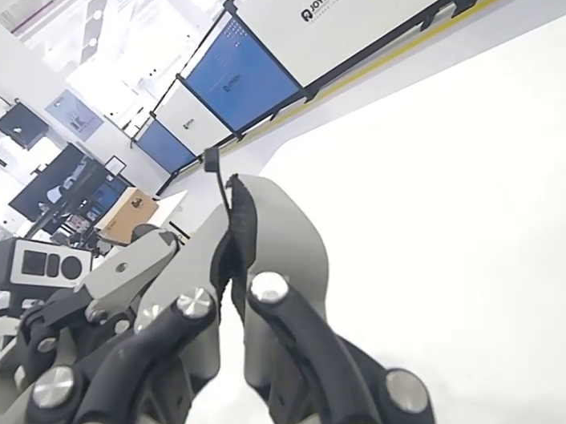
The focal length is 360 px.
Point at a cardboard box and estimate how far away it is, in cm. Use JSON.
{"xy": [135, 207], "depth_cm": 169.8}
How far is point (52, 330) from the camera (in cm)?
16.0
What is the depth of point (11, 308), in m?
0.227
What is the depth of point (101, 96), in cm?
517.5
